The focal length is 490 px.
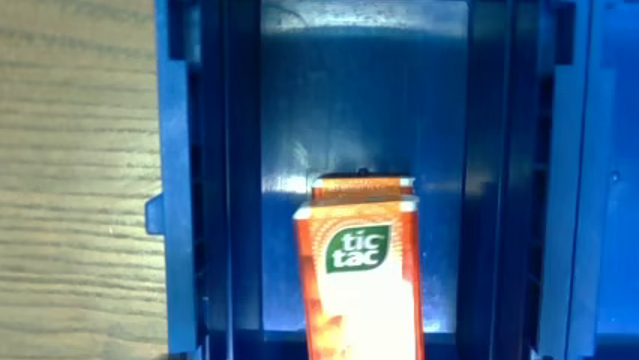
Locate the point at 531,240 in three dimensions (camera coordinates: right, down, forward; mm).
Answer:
(54, 16, 121)

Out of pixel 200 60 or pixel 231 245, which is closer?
pixel 200 60

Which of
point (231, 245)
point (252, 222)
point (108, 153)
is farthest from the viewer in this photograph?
point (108, 153)

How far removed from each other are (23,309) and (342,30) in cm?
17.6

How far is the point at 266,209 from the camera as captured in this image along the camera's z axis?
19.6 centimetres

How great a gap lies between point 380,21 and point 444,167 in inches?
2.40

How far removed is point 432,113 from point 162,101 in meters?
0.110

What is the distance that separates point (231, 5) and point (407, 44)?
7.3 cm

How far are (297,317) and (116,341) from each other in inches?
3.09

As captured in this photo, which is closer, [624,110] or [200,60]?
[200,60]

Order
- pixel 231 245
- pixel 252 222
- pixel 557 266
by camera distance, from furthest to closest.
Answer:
pixel 252 222 → pixel 231 245 → pixel 557 266

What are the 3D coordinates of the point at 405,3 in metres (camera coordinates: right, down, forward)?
(0.033, -0.067, 0.187)

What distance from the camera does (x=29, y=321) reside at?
0.210 m

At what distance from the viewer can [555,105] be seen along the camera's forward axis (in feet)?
0.357

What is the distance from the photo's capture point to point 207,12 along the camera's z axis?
0.125 metres

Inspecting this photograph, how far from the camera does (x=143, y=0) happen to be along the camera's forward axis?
199 millimetres

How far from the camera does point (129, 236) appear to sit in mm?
205

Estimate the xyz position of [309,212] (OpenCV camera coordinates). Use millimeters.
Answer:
(-3, 10, 150)

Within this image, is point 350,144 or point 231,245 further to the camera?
point 350,144

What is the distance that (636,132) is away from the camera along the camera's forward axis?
0.184m

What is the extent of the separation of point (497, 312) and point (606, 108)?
2.78 inches

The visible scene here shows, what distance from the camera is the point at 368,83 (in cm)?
19.0

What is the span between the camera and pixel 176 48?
0.378 ft
